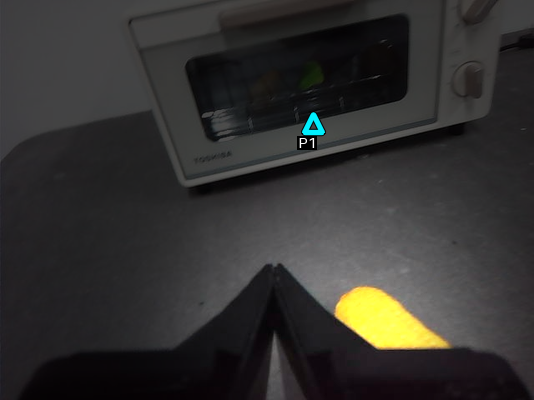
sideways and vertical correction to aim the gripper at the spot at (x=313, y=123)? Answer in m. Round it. Right by 0.04 m and up by 0.00 m
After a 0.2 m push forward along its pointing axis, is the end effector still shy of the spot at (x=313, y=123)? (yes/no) Yes
